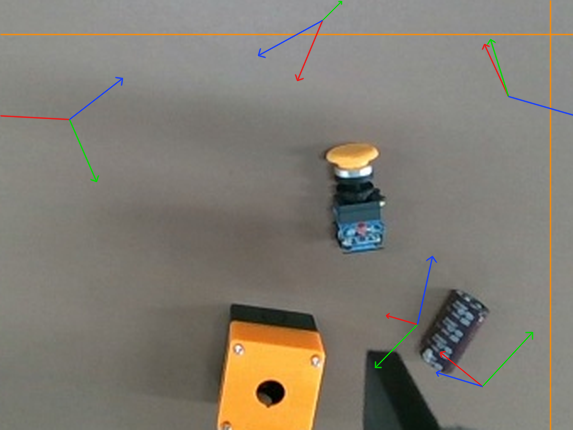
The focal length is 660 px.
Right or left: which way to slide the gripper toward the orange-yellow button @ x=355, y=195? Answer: Right.
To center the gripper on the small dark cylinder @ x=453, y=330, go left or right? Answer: Right.
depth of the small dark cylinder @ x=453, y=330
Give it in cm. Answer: 52.4 centimetres.
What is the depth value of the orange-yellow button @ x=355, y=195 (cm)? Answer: 50.1 centimetres.
